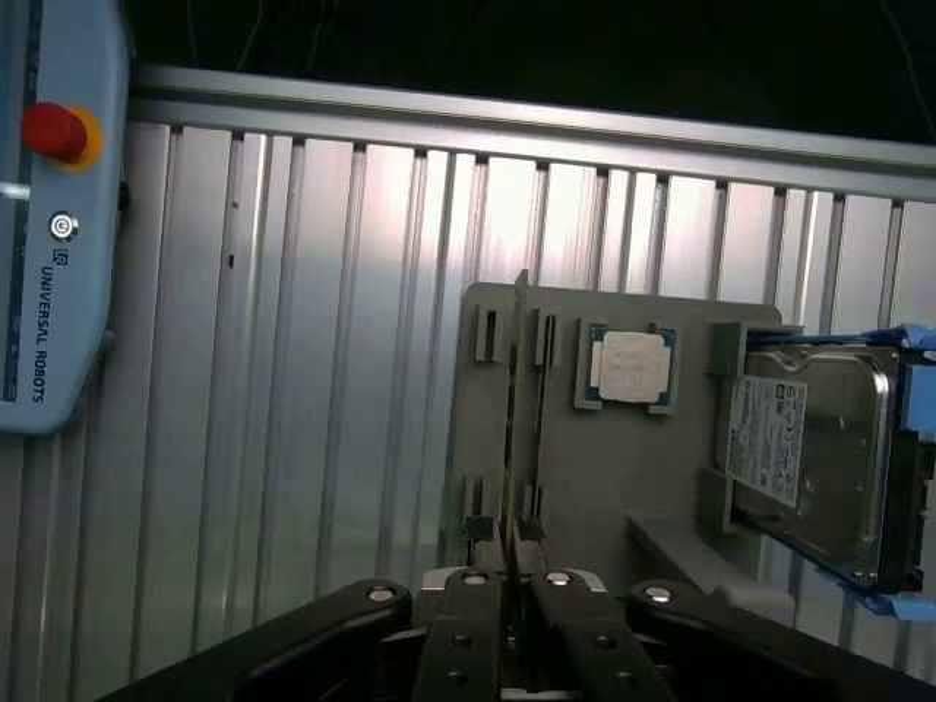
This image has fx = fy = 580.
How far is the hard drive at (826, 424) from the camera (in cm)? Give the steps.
Real size: about 10.0 cm
Edge pixels: (820, 563), (830, 344)
Size in pixels = sqrt((830 - 820)^2 + (563 - 344)^2) = 219 px
Depth = focal length * real size / size in pixels = 580 * 10.0 / 219 = 26.5 cm
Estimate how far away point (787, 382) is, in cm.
29.3
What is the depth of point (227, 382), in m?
0.373
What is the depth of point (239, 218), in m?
0.371
